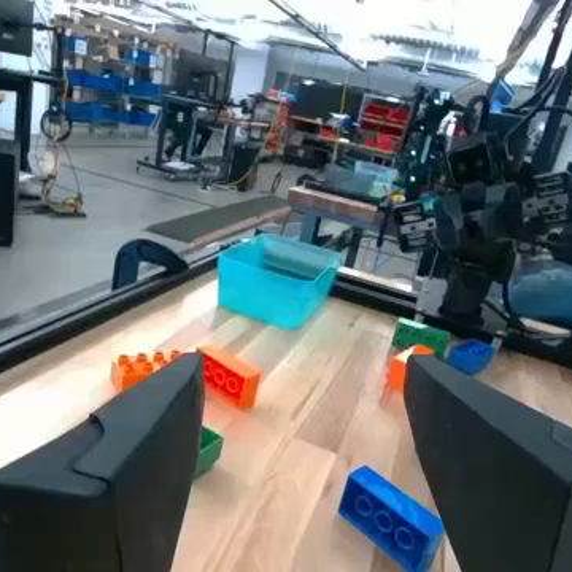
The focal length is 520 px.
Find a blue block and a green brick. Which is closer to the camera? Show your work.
Blue block: pixel (382, 510), depth ≈ 32.4 cm
Green brick: pixel (413, 334), depth ≈ 64.9 cm
Comparison: 32.4 < 64.9
Answer: blue block
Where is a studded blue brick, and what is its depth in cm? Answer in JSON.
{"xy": [471, 356], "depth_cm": 61.0}
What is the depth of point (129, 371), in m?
0.44
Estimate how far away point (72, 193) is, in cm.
461.4
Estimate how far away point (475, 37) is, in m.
4.31
